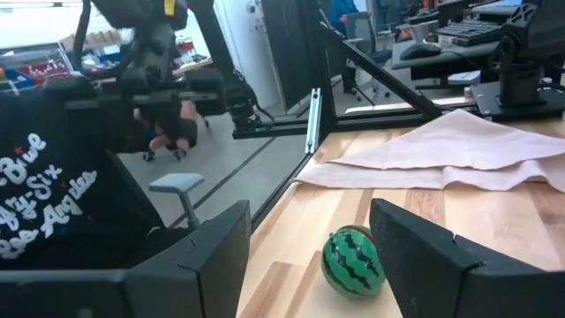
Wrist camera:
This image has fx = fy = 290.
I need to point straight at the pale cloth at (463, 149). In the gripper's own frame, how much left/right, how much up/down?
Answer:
You'd move 27.0 centimeters right and 8.5 centimeters down.
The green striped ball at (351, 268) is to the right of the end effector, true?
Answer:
yep
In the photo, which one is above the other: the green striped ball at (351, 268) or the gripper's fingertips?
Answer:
The gripper's fingertips appear above the green striped ball at (351, 268) in the photo.
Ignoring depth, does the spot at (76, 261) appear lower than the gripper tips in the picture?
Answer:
Yep.
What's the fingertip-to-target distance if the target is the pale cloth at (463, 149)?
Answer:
Approximately 43.1 centimeters.
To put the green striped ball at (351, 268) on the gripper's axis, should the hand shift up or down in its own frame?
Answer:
The gripper should go down.
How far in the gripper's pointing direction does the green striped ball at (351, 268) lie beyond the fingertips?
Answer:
Close to 9.6 centimeters.
